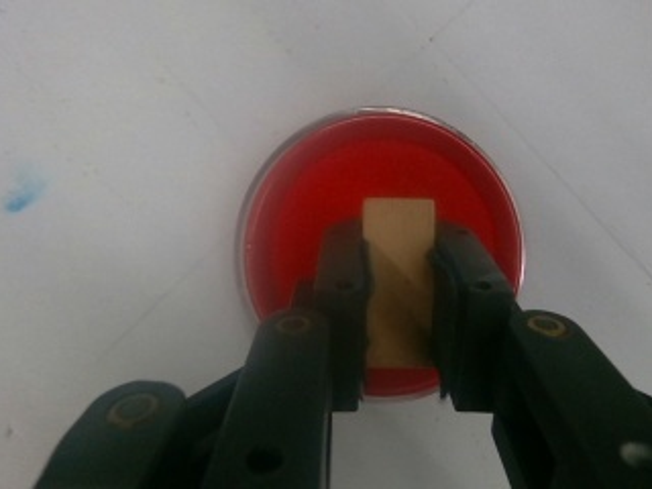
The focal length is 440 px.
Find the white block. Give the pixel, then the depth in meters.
I can't tell, because I don't see any white block.

Please tell me whether the point at (349, 168) or the small pale wooden block is farther from the camera. Reply in plain English.
The point at (349, 168).

Does the red dish at (379, 159) lie beyond 0.05 m of the camera? Answer yes or no.
yes

